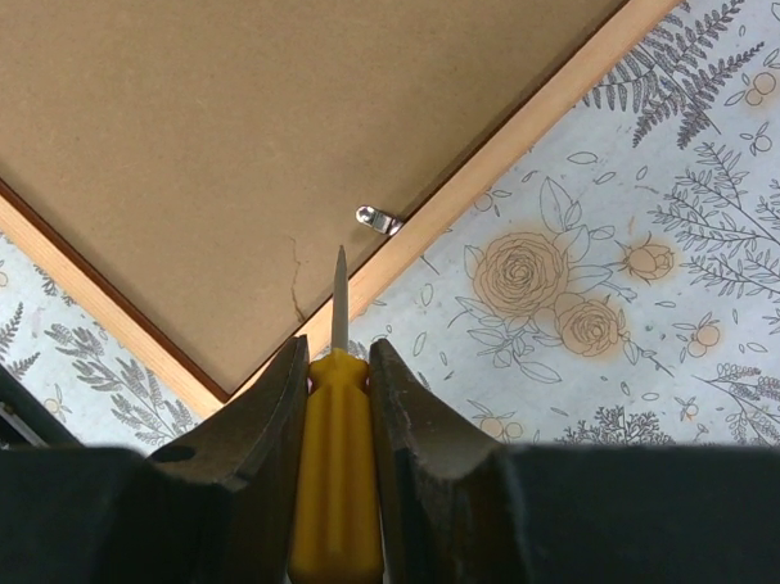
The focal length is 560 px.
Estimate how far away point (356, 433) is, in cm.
10.6
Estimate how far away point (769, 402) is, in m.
0.254
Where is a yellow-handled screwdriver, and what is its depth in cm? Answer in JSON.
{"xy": [334, 535], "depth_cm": 8.6}
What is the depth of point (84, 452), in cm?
3.3
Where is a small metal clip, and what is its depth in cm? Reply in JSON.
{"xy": [372, 217], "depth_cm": 24.9}
